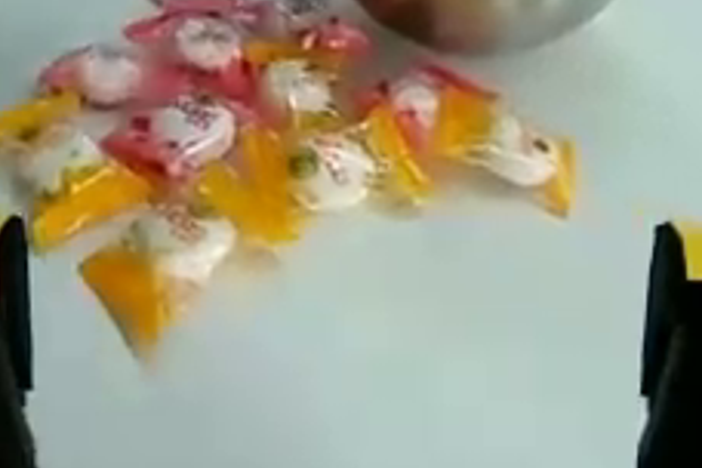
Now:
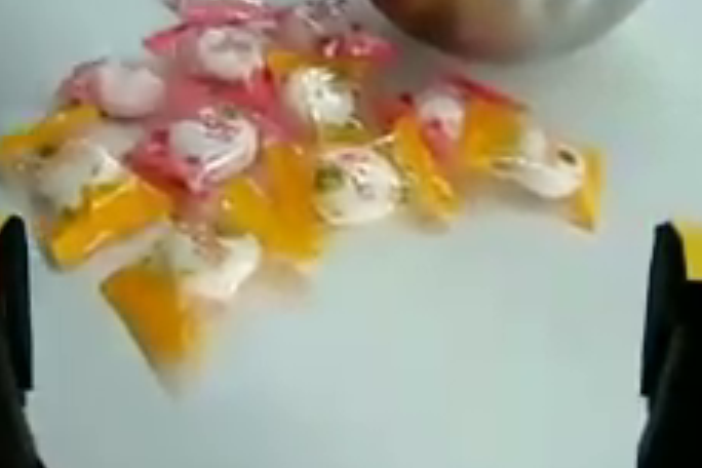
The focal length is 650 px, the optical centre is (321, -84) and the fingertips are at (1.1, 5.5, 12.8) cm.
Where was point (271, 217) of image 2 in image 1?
[246, 201]
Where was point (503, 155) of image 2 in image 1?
[476, 143]
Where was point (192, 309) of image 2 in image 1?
[167, 289]
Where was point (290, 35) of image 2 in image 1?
[269, 27]
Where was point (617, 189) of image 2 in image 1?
[592, 177]
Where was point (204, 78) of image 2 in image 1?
[184, 67]
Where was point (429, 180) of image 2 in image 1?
[403, 166]
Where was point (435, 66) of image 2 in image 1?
[411, 57]
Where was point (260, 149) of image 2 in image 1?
[237, 135]
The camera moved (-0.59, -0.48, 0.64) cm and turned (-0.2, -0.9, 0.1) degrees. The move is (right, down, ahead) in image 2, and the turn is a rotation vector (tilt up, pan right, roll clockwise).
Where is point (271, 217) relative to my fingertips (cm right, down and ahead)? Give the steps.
In image 1: (246, 201)
Lens distortion: too large to triangulate
Estimated depth ≈ 22.7 cm
Right of the camera ≈ -1.9 cm
Down from the camera ≈ 11.4 cm
From the fingertips = (right, down, depth) − fingertips = (-1.9, 11.4, 22.7) − (1.1, 5.5, 12.8) = (-3.0, 5.9, 9.9) cm
Between the fingers? no
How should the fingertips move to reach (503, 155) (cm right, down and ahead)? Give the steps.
In image 1: (476, 143)
Lens distortion: too large to triangulate
Estimated depth ≈ 25.4 cm
Right of the camera ≈ 7.7 cm
Down from the camera ≈ 10.1 cm
From the fingertips = (right, down, depth) − fingertips = (7.7, 10.1, 25.4) − (1.1, 5.5, 12.8) = (6.6, 4.6, 12.6) cm
Between the fingers? no
